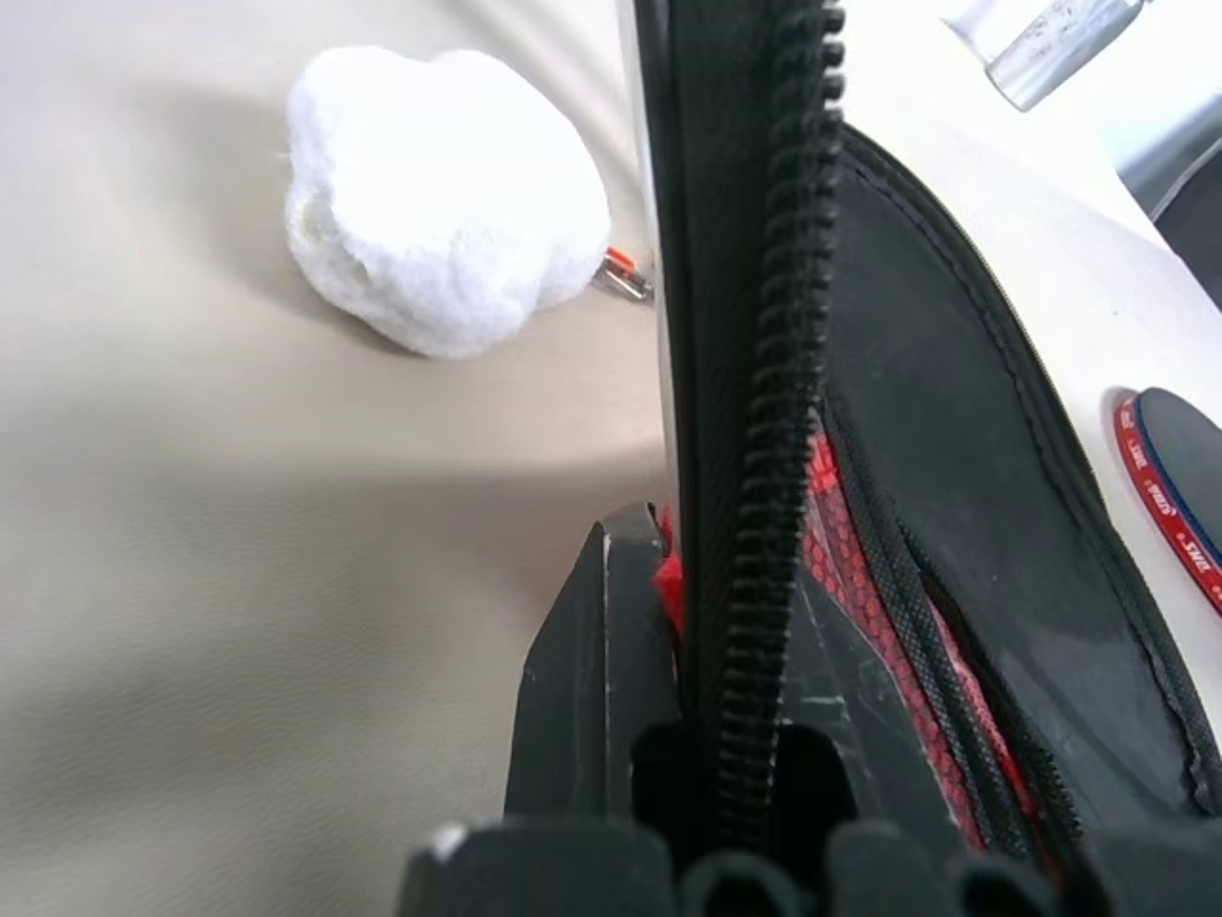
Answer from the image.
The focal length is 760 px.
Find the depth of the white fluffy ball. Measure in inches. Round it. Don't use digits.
Six inches
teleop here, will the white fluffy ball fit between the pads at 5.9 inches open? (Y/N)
Y
